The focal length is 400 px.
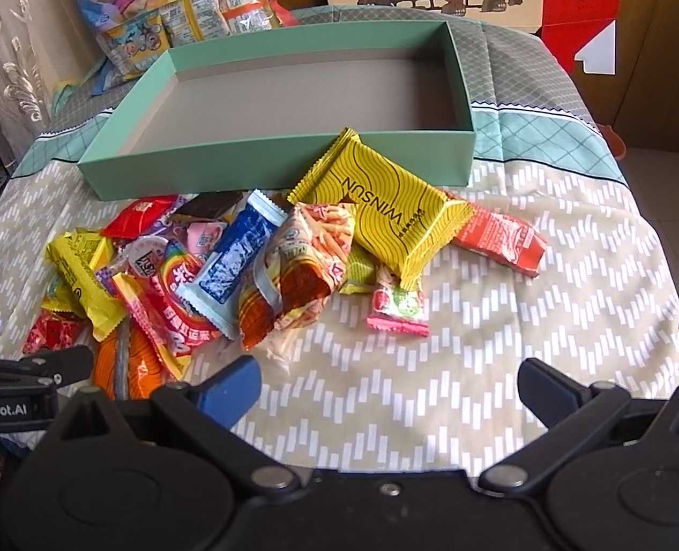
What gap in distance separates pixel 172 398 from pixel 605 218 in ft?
1.13

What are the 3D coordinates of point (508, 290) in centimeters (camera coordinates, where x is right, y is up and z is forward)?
(12.1, -1.1, 26.9)

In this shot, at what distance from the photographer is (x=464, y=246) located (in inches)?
11.10

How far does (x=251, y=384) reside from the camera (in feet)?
0.39

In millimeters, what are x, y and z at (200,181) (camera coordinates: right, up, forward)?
(-130, 85, 348)

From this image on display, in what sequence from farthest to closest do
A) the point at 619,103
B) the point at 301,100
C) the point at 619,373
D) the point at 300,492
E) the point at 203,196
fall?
the point at 619,103 → the point at 301,100 → the point at 203,196 → the point at 619,373 → the point at 300,492

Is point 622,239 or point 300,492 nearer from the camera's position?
point 300,492

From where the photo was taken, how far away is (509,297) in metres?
0.27

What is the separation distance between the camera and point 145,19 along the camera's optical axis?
18.38 inches

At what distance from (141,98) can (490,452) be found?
52.0 centimetres

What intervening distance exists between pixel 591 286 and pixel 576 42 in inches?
22.87

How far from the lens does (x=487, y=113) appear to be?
374mm

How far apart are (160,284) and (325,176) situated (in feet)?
0.45

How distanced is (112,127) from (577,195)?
49.3cm

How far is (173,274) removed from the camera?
10.12 inches

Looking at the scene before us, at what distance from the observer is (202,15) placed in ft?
1.54

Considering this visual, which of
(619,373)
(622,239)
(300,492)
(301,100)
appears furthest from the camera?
(301,100)

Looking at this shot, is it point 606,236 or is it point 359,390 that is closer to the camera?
point 359,390

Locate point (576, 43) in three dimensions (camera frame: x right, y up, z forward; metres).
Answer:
(0.427, 0.435, 0.549)

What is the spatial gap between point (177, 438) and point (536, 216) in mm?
305

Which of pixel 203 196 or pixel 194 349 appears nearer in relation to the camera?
pixel 194 349

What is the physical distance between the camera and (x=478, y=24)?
1.648 feet

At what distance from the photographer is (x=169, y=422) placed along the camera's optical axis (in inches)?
2.97
